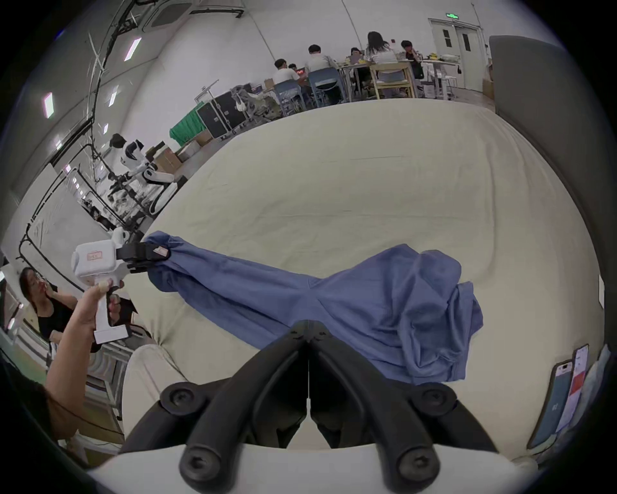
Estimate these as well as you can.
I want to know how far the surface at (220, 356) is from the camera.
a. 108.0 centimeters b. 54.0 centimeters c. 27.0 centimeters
c.
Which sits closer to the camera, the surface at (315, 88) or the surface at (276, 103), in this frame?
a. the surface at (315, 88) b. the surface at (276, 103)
a.
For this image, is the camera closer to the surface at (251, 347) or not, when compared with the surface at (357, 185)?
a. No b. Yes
b.
